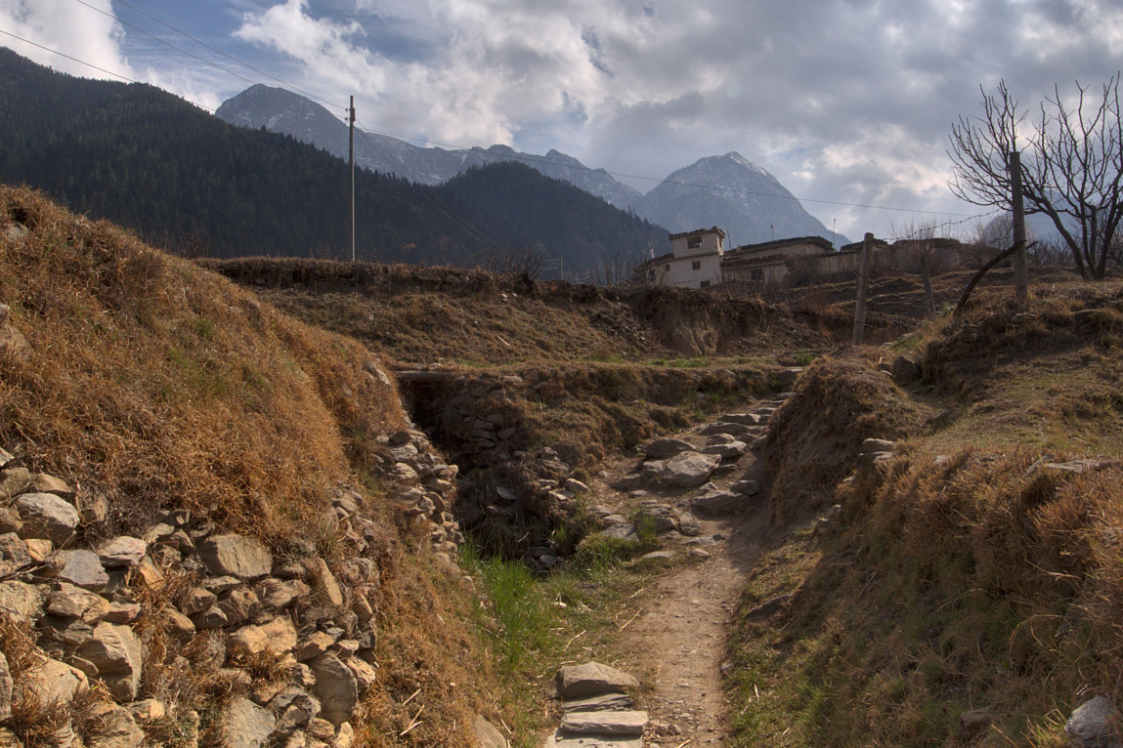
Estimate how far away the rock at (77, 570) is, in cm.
488.7
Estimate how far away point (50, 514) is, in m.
4.883
